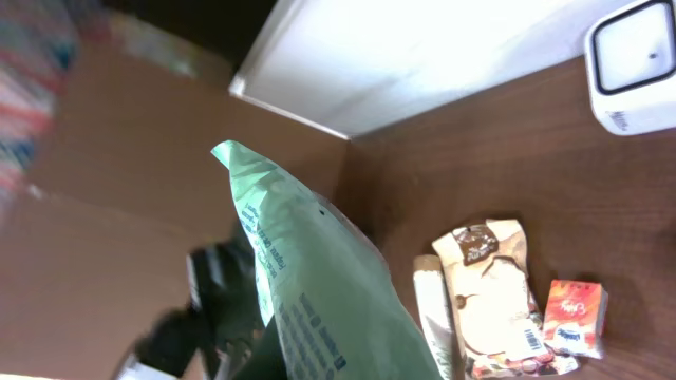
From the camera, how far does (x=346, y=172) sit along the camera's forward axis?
1054 millimetres

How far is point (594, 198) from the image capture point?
0.422 meters

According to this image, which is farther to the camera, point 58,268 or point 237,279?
point 58,268

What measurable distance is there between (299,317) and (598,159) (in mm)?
504

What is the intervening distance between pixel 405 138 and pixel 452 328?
0.448m

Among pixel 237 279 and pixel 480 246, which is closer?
pixel 237 279

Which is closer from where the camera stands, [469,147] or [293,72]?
[469,147]

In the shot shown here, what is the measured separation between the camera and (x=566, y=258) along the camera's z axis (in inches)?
16.86

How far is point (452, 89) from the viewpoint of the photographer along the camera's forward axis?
690 millimetres

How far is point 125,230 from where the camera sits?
882 millimetres

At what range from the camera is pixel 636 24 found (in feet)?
1.190

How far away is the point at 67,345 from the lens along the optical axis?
0.821 meters

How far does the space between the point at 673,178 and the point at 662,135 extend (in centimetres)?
5.4

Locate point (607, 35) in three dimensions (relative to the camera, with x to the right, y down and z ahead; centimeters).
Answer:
(31.0, -17.4, 38.5)

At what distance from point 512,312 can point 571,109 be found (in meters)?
0.297

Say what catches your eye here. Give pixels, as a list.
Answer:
- pouch [316, 285]

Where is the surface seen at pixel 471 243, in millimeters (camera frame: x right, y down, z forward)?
(216, 86, 542)

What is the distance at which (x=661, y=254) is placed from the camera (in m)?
0.351
